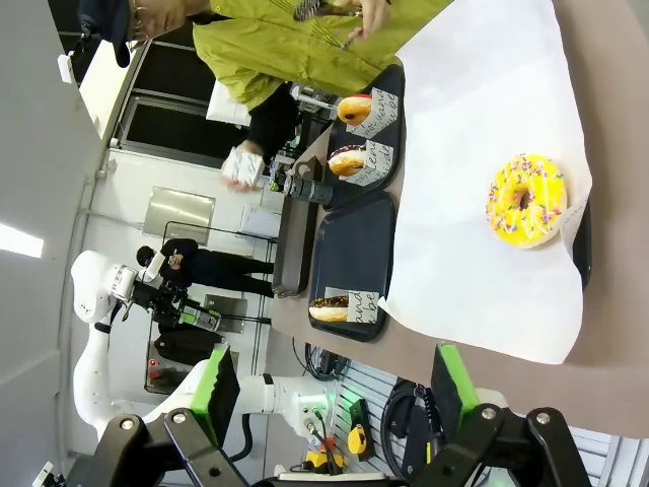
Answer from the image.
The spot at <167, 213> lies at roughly 12.6 feet from the camera.
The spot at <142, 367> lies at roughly 11.8 feet from the camera.
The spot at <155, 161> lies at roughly 12.6 feet from the camera.
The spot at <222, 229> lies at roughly 13.2 feet from the camera.
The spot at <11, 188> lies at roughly 5.7 feet from the camera.
